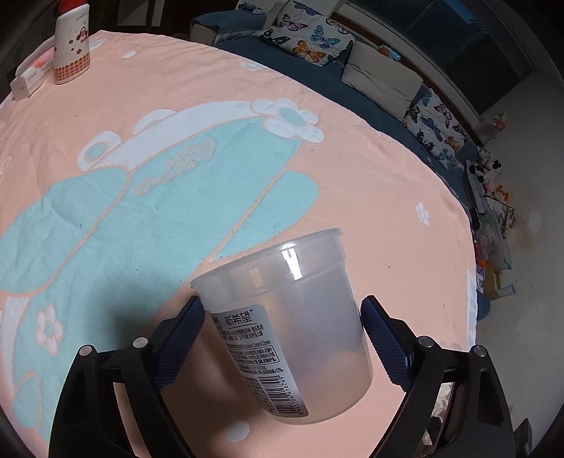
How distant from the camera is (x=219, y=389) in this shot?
12.2 cm

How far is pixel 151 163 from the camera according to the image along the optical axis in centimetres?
16.4

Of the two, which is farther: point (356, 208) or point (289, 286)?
point (356, 208)

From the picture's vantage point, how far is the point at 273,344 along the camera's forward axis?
8.1 centimetres

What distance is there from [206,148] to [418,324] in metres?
0.31

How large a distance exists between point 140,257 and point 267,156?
15.3 cm

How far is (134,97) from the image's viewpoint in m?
0.18

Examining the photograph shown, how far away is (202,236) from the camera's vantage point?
16.1 cm

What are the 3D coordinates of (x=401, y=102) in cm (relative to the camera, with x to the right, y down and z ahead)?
(92.0, -105.0, 122.5)

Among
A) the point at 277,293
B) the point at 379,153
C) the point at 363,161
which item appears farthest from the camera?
the point at 379,153

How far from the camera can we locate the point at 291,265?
0.08 metres

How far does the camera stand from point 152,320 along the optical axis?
126 mm

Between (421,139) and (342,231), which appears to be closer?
(342,231)

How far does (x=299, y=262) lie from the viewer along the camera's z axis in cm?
8.3

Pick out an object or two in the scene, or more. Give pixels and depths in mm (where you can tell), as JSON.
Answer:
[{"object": "translucent cup", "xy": [293, 328], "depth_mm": 81}, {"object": "red-capped bottle", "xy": [72, 46]}, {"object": "small box", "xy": [30, 76]}]

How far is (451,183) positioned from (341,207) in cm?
172.7

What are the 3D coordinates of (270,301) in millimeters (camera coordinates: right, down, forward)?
(-4, 24, 81)

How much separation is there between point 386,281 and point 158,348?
0.22 m
